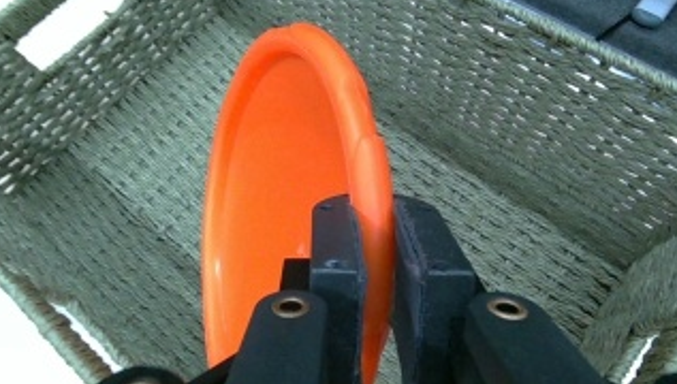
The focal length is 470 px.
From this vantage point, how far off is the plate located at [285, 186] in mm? 201 millimetres
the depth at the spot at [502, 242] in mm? 306 millimetres
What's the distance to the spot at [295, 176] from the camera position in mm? 195 millimetres
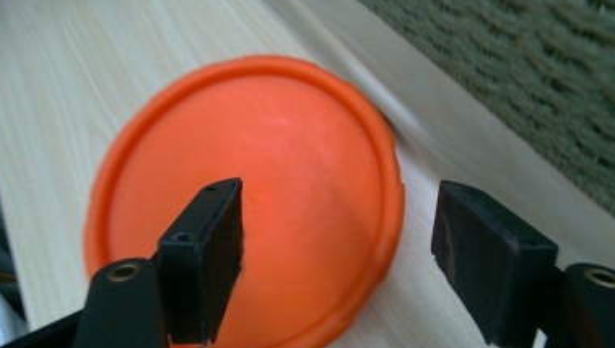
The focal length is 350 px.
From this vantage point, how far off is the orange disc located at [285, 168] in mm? 171 millimetres
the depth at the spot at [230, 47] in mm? 222 millimetres
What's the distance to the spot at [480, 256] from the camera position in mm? 79 millimetres
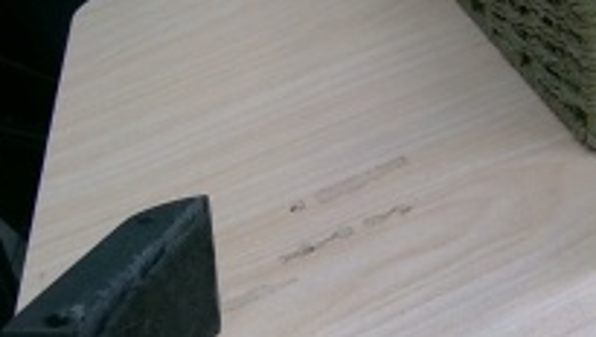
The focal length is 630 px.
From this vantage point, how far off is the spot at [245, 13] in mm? 404 millimetres
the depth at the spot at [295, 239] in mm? 247 millimetres
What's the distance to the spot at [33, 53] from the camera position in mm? 1233 millimetres
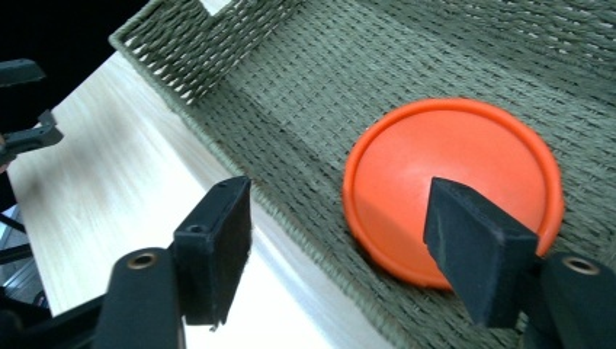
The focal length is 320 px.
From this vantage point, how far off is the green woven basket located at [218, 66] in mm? 362 millimetres
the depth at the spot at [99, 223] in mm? 364 millimetres
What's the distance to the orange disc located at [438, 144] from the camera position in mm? 248 millimetres
